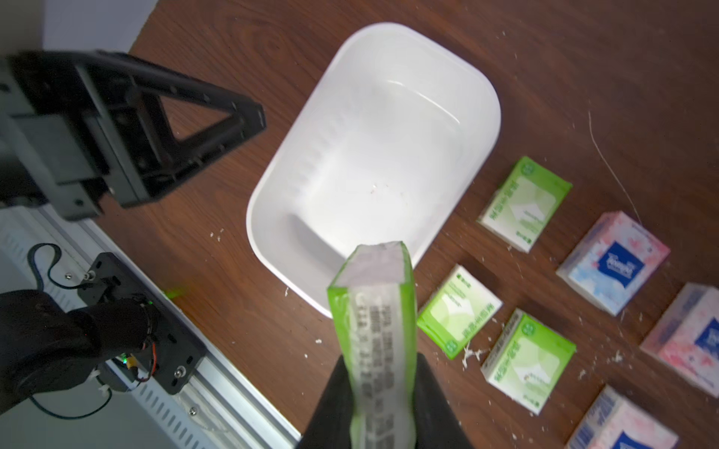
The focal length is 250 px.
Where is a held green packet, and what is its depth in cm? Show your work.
Location: (369, 310)
Endpoints: (341, 349), (416, 343)
Size in the image = sqrt((416 - 341)**2 + (349 - 343)**2) = 75 px
True size ~ 2.2 cm
Depth = focal length * true size / size in the image = 250 * 2.2 / 75 = 7.3 cm
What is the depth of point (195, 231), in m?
0.33
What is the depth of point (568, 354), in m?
0.23
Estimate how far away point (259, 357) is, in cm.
30.6
